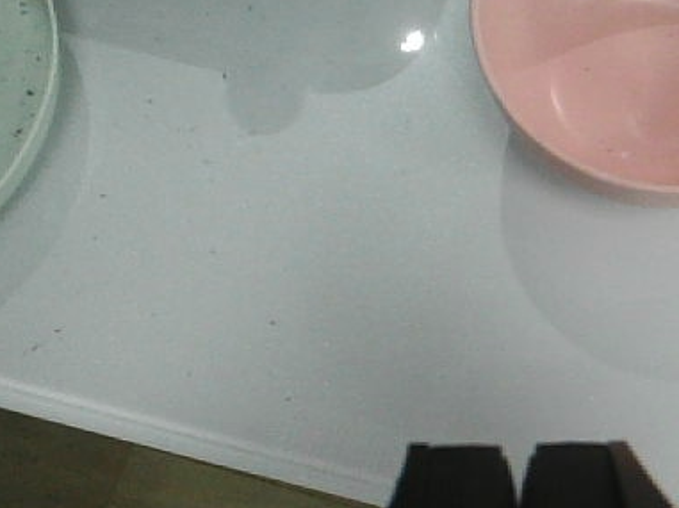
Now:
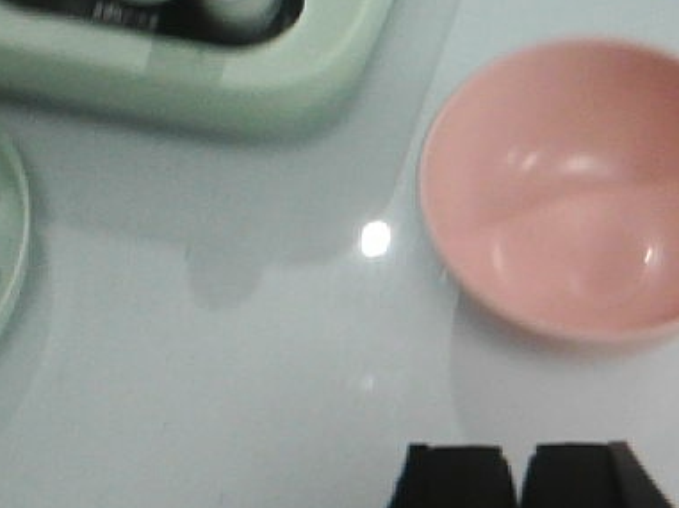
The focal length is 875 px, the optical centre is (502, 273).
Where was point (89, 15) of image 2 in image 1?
out of view
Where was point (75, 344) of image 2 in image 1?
[115, 166]
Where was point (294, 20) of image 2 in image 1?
out of view
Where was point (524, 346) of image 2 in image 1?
[577, 190]
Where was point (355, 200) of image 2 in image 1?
[401, 19]
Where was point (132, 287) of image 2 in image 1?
[170, 108]
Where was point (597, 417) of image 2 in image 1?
[649, 267]
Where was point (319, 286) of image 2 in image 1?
[365, 116]
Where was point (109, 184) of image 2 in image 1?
out of view
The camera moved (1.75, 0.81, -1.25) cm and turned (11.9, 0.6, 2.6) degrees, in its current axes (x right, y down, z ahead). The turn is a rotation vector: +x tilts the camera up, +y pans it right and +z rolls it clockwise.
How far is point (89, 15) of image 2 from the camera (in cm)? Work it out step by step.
Same point in image 1: out of view, so can't triangulate
Depth ≈ 36.4 cm
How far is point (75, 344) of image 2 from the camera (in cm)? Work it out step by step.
Same point in image 1: (115, 166)
Lens distortion: small
Without the rotation = (115, 166) rotated by (-11.9, -0.6, -2.6) degrees = (104, 366)
Parallax in x = 104 - 75 = 29 px
Pixels from centre = 104 - 502 = -398 px
Depth = (focal length · move right - pixels from centre · move ahead) / parallax = (875 · 1.75 - (-398) · (-1.25)) / 29 = (1531.25 - 497.5) / 29 = 1033.75 / 29 = 35.6 cm
